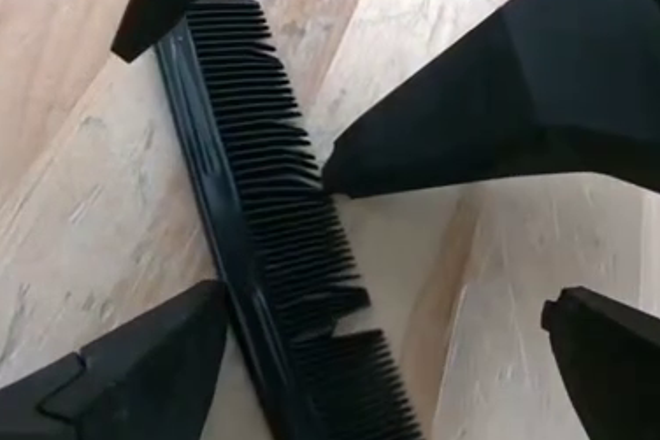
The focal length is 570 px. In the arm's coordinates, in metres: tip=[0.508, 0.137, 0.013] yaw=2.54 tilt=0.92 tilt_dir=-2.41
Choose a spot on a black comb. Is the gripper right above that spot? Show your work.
Black comb: pixel (332, 397)
Going straight down, the gripper lands at: (375, 314)
Gap right in the image: about -0.008 m
Gap up in the image: about -0.016 m
Image right, in the arm's axes = (cos(yaw), sin(yaw)) = (cos(2.54), sin(2.54)) = (-0.824, 0.566)
Image up, in the arm's axes = (-sin(yaw), cos(yaw)) = (-0.566, -0.824)
Move = gap right * image right + gap up * image up = -0.008 * (-0.824, 0.566) + (-0.016) * (-0.566, -0.824) = (0.016, 0.009) m
Goal = tip + move = (0.508, 0.137) + (0.016, 0.009) = (0.524, 0.146) m
Distance to move = sqrt(0.016^2 + 0.009^2) = 0.018 m
Lined up (within 0.02 m)? 0.018 < 0.02, so yes
